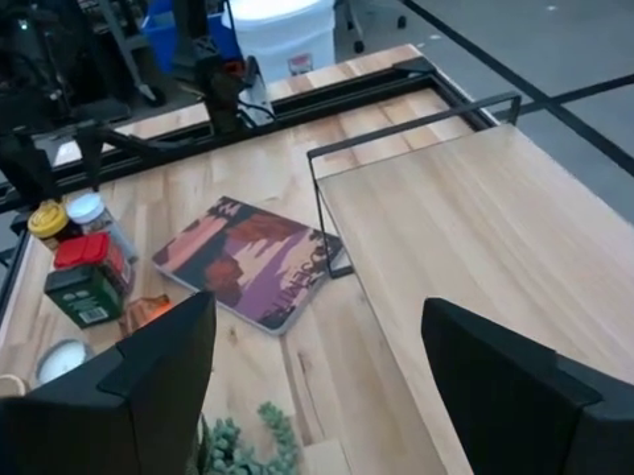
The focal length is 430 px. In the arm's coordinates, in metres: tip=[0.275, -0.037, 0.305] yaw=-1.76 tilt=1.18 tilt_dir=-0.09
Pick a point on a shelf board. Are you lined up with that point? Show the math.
Shelf board: at (478, 210)
Spot straight below the gripper: below the picture
Offset right in the picture ≈ 0.115 m
Offset up in the picture ≈ 0.199 m
Picture right, in the arm's axes = (cos(yaw), sin(yaw)) = (cos(-1.76), sin(-1.76)) = (-0.188, -0.982)
Picture up, in the arm's axes = (-sin(yaw), cos(yaw)) = (0.982, -0.188)
Move = offset right × picture right + offset up × picture up = 0.115 × (-0.188, -0.982) + 0.199 × (0.982, -0.188) = (0.174, -0.150) m
New position = tip + move = (0.275, -0.037) + (0.174, -0.150) = (0.449, -0.187) m
Length of the move = √(0.174² + (-0.150)²) = 0.230 m
Lined up (within 0.02 m)? 0.230 ≥ 0.02, so no
